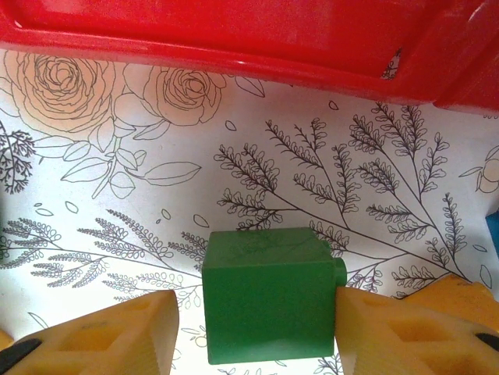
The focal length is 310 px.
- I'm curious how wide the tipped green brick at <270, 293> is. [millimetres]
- roughly 39 millimetres
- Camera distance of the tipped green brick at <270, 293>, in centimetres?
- roughly 8.9 centimetres
